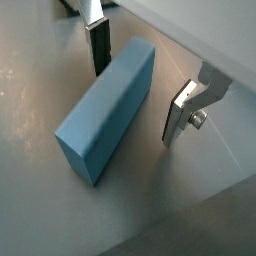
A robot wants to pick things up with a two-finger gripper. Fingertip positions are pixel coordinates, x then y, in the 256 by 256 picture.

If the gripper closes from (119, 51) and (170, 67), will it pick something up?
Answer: No

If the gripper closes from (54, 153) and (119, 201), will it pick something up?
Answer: No

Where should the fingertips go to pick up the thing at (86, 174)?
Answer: [[74, 104], [129, 195]]

